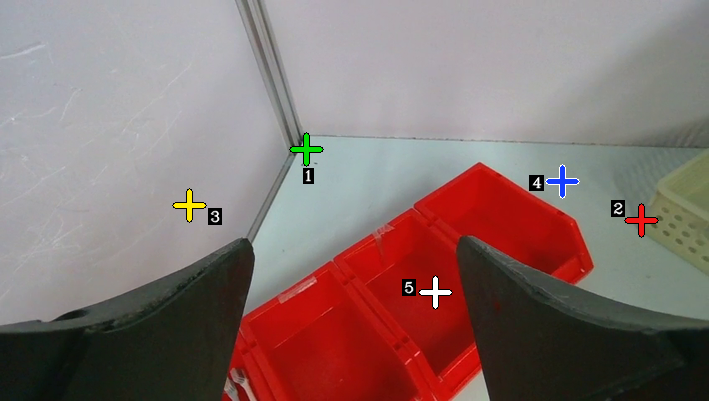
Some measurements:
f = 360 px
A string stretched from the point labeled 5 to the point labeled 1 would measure 0.375 meters.
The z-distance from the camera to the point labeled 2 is 0.480 meters.
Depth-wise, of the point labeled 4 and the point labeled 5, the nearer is the point labeled 5.
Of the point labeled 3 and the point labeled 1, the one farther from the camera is the point labeled 1.
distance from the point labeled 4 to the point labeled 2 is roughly 0.112 meters
